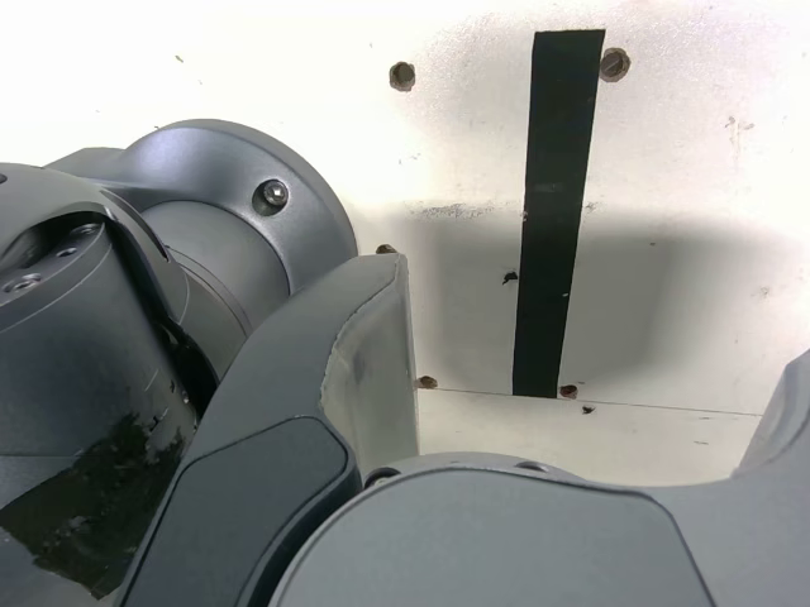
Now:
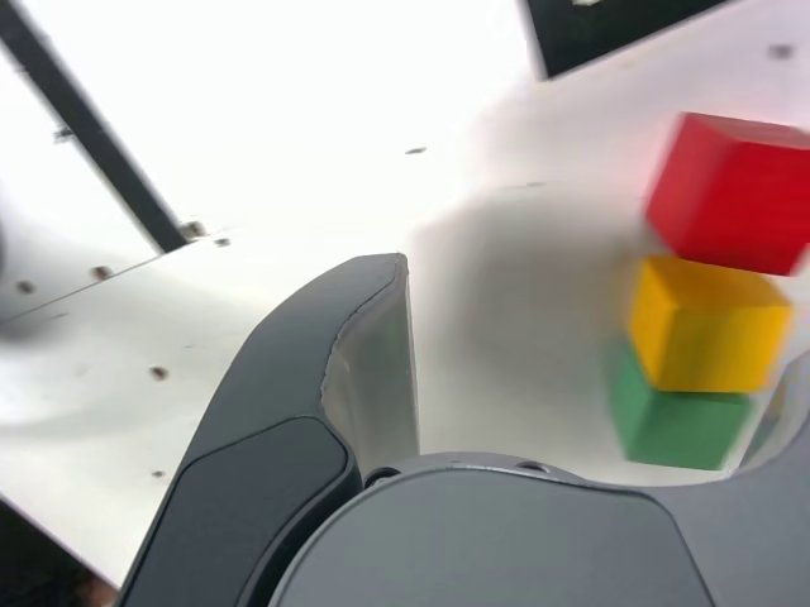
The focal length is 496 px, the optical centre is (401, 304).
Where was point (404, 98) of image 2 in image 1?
out of view
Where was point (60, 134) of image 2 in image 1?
[509, 276]
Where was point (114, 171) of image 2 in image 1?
[536, 324]
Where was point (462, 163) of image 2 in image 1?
out of view
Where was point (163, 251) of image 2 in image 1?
[518, 393]
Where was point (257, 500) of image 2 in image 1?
on the gripper
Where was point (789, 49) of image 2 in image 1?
out of view
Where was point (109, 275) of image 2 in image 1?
[436, 387]
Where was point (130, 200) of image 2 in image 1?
[528, 349]
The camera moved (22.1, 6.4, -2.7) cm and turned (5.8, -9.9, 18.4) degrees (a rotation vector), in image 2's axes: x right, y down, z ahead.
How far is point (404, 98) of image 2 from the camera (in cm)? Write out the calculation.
In image 1: out of view, so can't triangulate
Depth ≈ 18.6 cm
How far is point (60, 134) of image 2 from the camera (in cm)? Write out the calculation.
In image 1: (509, 276)
Lens distortion: small
With the camera's turn undone = (509, 276) rotated by (-5.8, 9.9, -18.4) degrees = (594, 277)
Shift in x = 594 − 60 = 534 px
Pixels from centre = 594 − 401 = 193 px
Depth = (focal length × move right − pixels from centre × move ahead) ÷ shift = (496 × 22.1 − 193 × (-2.7)) ÷ 534 = (10961.6 − (-521.1)) ÷ 534 = 11482.7 ÷ 534 = 21.5 cm
